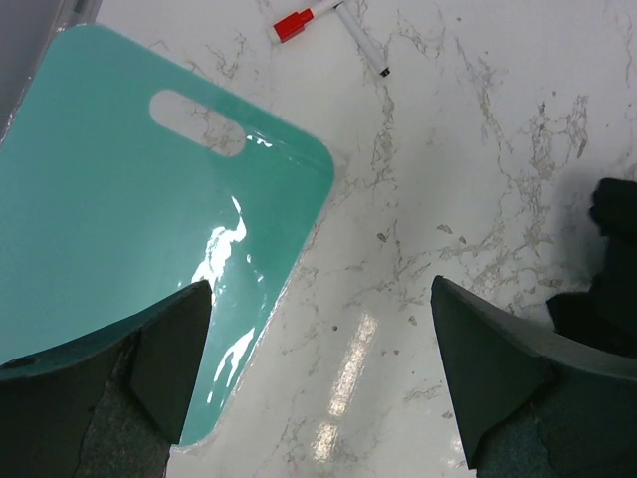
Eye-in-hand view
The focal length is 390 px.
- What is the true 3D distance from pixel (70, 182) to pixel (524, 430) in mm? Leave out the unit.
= 355
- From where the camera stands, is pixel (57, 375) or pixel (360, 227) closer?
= pixel (57, 375)
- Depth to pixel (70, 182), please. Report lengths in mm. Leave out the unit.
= 317
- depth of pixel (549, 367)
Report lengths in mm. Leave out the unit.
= 71
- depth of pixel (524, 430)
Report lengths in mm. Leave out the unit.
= 81
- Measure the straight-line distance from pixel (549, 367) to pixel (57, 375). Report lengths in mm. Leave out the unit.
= 86
